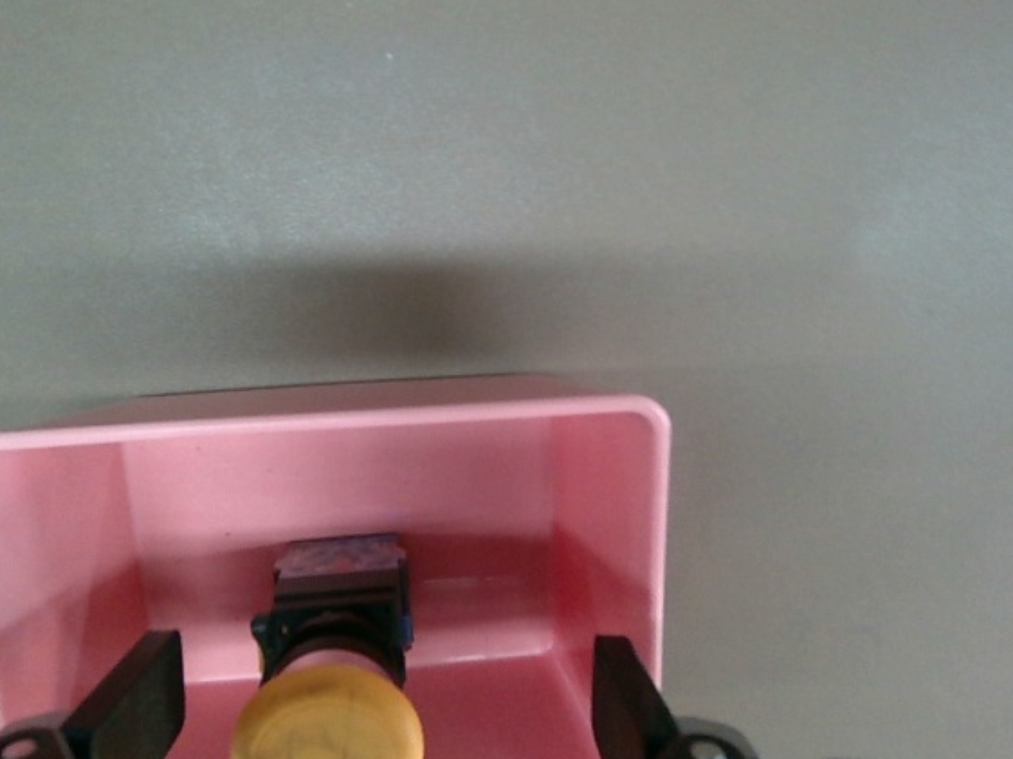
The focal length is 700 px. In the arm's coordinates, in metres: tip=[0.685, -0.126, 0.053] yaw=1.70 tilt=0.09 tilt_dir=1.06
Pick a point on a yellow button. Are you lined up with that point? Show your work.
Yellow button: pixel (330, 738)
Spot straight below the gripper: (394, 653)
Offset right in the image ≈ -0.013 m
Offset up in the image ≈ -0.001 m
Image right, in the arm's axes = (cos(yaw), sin(yaw)) = (cos(1.70), sin(1.70)) = (-0.129, 0.992)
Image up, in the arm's axes = (-sin(yaw), cos(yaw)) = (-0.992, -0.129)
Move = offset right × image right + offset up × image up = -0.013 × (-0.129, 0.992) + (-0.001) × (-0.992, -0.129) = (0.003, -0.013) m
New position = tip + move = (0.685, -0.126) + (0.003, -0.013) = (0.688, -0.139) m
Length of the move = √(0.003² + (-0.013)²) = 0.013 m
Lined up (within 0.02 m)? 0.013 < 0.02, so yes
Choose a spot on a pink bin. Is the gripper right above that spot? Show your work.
Pink bin: pixel (109, 523)
Spot straight below the gripper: (394, 653)
Offset right in the image ≈ -0.077 m
Offset up in the image ≈ 0.022 m
Image right, in the arm's axes = (cos(yaw), sin(yaw)) = (cos(1.70), sin(1.70)) = (-0.129, 0.992)
Image up, in the arm's axes = (-sin(yaw), cos(yaw)) = (-0.992, -0.129)
Move = offset right × image right + offset up × image up = -0.077 × (-0.129, 0.992) + 0.022 × (-0.992, -0.129) = (-0.012, -0.079) m
New position = tip + move = (0.685, -0.126) + (-0.012, -0.079) = (0.673, -0.205) m
Length of the move = √((-0.012)² + (-0.079)²) = 0.080 m
Lined up (within 0.02 m)? 0.080 ≥ 0.02, so no
